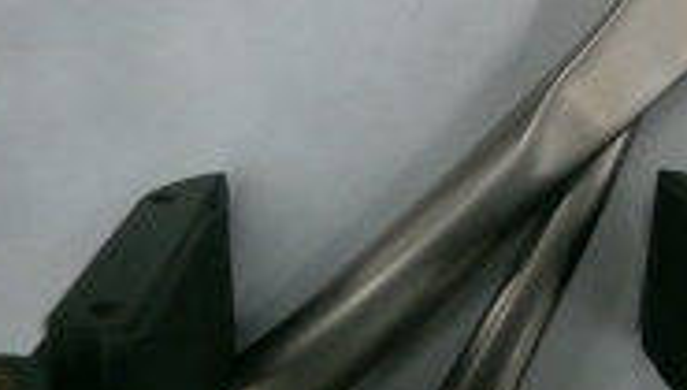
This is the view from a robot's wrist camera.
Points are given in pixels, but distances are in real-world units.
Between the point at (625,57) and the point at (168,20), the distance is 2 in.
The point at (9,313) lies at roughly 4 in from the camera.
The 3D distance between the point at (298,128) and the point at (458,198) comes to 1 in.
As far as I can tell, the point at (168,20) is 4 in from the camera.
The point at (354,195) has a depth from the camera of 4 in.
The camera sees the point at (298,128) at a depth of 4 in.
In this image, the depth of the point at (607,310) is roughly 4 in.
